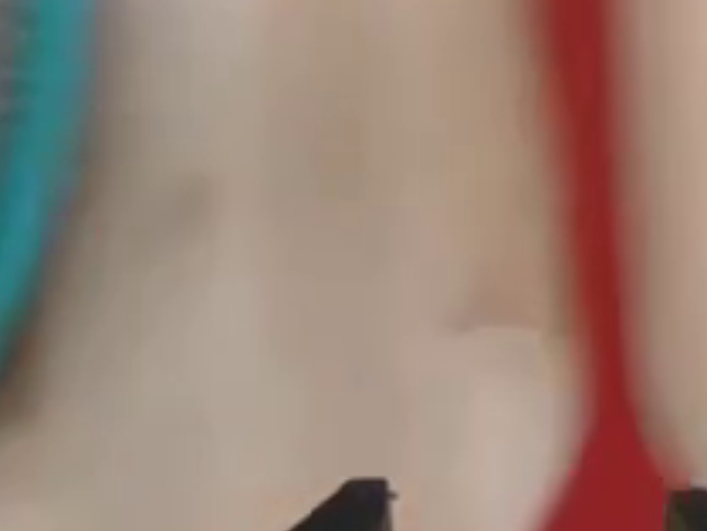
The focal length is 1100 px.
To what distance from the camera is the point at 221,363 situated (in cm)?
23.5

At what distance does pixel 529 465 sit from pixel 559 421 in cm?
1.1

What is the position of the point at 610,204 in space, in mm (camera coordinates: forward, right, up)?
(239, 57, 13)

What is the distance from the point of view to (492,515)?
227 mm

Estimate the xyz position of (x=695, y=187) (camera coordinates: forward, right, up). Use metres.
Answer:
(0.244, 0.077, 0.017)

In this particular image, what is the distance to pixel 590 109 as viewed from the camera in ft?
0.798

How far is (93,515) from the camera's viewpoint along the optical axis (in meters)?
0.229

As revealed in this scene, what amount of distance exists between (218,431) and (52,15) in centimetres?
9.3

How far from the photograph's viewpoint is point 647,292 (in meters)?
0.238

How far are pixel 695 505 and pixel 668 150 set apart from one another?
0.530ft

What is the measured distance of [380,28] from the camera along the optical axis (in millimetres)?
253

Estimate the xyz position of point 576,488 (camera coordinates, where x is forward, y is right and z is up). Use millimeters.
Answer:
(222, 46, -46)

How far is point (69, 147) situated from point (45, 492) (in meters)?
0.074

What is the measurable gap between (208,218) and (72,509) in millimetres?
68

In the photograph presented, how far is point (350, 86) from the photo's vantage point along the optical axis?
9.83 inches

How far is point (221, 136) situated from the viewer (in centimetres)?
24.8

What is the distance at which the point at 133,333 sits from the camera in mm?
238

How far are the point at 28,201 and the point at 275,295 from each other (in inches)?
2.11
